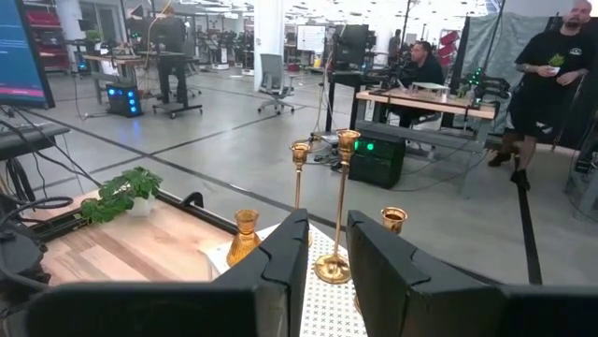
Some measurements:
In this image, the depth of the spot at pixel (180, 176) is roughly 9.4 feet.
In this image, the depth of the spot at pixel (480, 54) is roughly 11.5 feet.
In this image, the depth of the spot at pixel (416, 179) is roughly 10.1 feet.
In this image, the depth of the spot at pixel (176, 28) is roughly 14.3 feet.
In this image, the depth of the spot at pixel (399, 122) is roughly 9.8 feet.
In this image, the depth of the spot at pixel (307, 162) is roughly 11.2 feet.
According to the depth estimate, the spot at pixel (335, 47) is 10.3 feet from the camera.
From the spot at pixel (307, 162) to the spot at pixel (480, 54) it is 7.8 feet.
